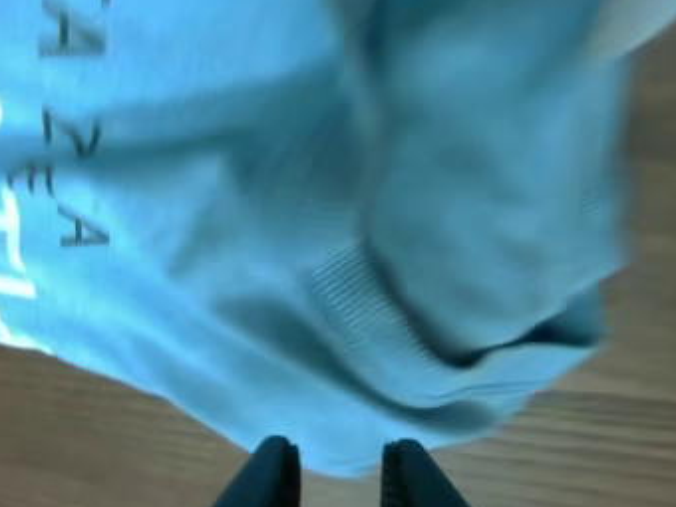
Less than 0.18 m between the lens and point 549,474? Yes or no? No
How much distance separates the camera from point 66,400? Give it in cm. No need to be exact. 27
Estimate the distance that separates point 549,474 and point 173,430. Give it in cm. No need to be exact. 15
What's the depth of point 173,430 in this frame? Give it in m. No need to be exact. 0.26
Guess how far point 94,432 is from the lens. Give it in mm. 275
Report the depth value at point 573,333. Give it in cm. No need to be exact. 19
